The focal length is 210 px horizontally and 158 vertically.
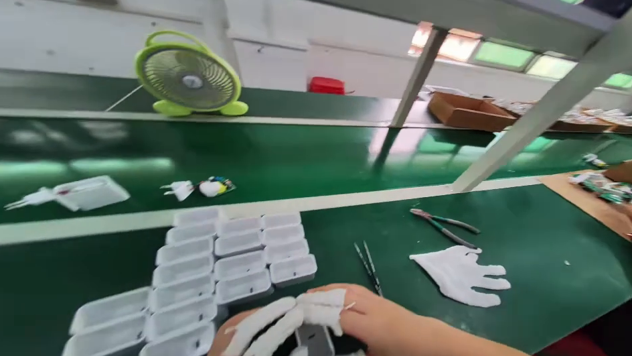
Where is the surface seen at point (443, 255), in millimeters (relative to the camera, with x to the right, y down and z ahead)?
(233, 190, 348)

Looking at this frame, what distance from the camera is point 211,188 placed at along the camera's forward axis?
464mm

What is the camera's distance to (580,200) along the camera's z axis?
483 mm

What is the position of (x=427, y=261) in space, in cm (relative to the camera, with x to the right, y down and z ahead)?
(19.6, 19.6, 34.2)

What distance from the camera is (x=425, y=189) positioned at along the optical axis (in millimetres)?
515

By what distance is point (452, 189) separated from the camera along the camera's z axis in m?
0.502

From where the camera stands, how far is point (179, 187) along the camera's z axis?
456 mm

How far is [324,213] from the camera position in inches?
16.00

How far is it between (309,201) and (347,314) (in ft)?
0.796

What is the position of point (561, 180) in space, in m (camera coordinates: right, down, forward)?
(0.836, 0.012, 0.548)

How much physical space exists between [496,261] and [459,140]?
0.827m

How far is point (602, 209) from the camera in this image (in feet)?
1.498

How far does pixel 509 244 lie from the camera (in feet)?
1.211

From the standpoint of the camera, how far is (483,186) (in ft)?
1.673

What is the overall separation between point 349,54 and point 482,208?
1822mm
